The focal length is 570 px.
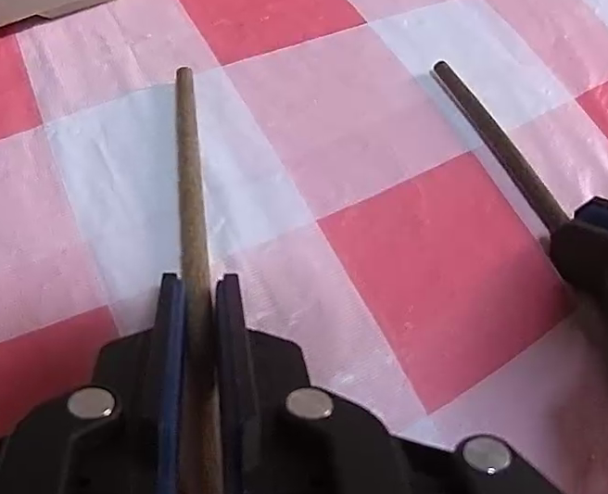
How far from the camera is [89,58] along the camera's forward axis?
0.527 feet

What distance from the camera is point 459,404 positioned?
13.3 cm

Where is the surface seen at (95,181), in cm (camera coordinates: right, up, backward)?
(-5.4, 1.7, -14.3)

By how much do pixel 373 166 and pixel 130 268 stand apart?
0.235 feet

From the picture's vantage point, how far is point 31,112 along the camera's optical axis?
14.8cm

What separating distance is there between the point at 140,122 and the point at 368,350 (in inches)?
3.43

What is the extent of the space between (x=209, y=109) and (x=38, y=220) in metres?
0.058

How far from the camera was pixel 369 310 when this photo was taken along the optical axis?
0.459 feet

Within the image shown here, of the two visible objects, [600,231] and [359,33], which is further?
[359,33]

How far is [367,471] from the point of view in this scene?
6.9cm

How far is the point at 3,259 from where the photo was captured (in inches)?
5.06

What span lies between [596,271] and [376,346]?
0.062m

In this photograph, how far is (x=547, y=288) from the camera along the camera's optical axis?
0.151 m

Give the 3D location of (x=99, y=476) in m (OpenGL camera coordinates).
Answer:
(-0.025, -0.031, -0.069)

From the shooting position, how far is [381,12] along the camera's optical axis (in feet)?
0.622

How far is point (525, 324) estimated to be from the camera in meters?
0.145

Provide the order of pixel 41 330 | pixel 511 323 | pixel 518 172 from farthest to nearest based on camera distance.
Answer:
pixel 518 172 → pixel 511 323 → pixel 41 330

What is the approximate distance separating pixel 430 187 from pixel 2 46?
14.0 centimetres

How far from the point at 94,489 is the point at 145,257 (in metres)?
0.077

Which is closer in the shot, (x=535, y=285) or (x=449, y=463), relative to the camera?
(x=449, y=463)

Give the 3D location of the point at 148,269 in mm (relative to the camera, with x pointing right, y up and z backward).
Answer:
(-37, -6, -135)

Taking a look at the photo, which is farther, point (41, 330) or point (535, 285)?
point (535, 285)

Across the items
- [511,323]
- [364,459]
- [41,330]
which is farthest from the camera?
[511,323]
